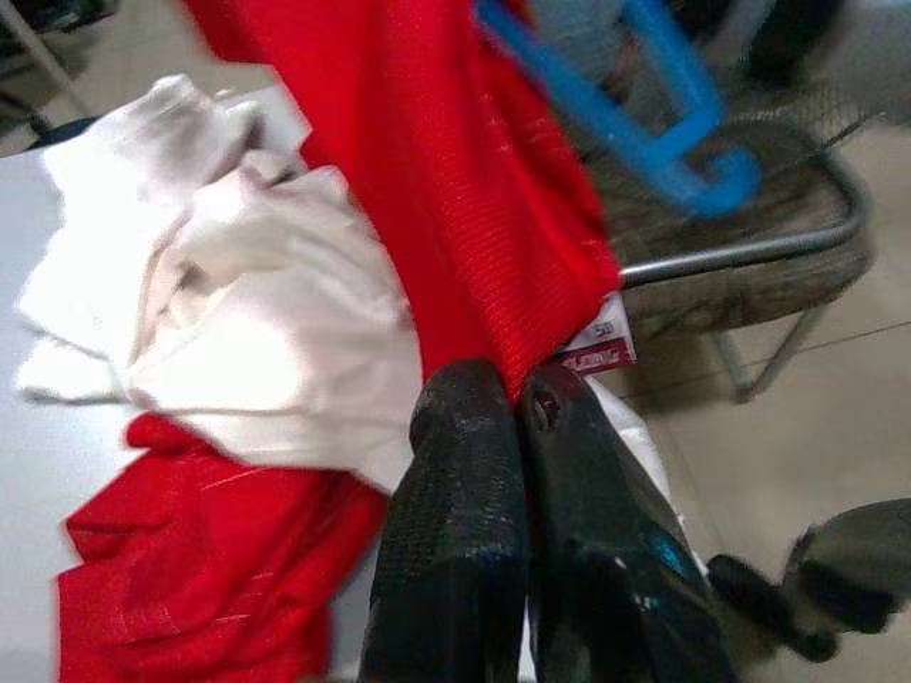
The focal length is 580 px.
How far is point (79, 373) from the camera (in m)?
0.333
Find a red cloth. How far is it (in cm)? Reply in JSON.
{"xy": [219, 558], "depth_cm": 23.9}
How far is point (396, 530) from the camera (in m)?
0.061
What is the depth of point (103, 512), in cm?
26.5
